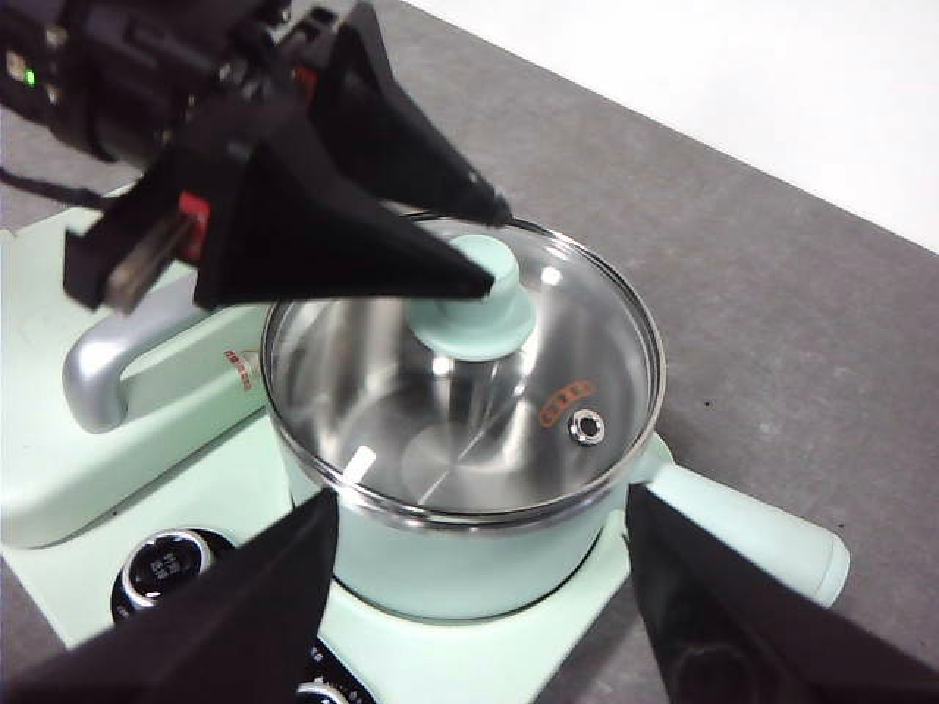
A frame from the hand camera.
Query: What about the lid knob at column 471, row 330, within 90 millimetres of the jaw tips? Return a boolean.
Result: false
